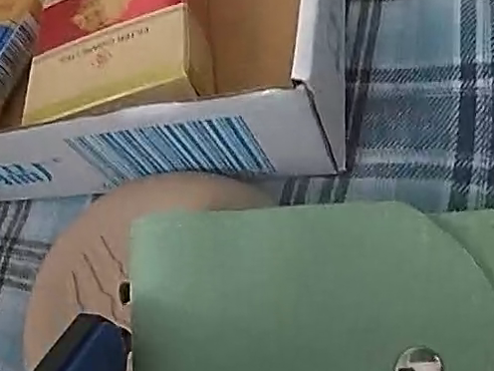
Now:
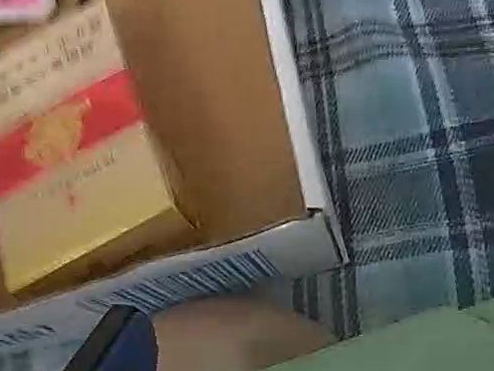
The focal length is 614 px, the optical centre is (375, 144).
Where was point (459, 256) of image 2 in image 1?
[458, 189]
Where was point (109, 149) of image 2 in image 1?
[146, 21]
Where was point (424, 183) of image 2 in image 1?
[443, 112]
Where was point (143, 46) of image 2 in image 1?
out of view
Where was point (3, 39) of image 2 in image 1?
out of view
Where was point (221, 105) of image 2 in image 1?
[270, 11]
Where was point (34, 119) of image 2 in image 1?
out of view
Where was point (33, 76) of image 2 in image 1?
out of view
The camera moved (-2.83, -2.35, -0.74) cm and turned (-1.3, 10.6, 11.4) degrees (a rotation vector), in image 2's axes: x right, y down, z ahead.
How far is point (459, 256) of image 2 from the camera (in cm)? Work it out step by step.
Same point in image 1: (458, 189)
Lens distortion: small
Corrected for the turn = (458, 189) rotated by (1.3, -10.6, -11.4) degrees = (350, 169)
Disparity in x = 350 - 459 = -109 px
Pixels from centre = 350 - 375 = -25 px
Depth = (focal length × move right - pixels from centre × move ahead) / disparity = (614 × (-2.83) - (-25) × (-0.74)) / (-109) = (-1737.62 - 18.5) / (-109) = -1756.12 / (-109) = 16.1 cm
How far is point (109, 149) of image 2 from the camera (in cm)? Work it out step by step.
Same point in image 1: (146, 21)
Lens distortion: too large to triangulate
Depth by eye ≈ 15.8 cm
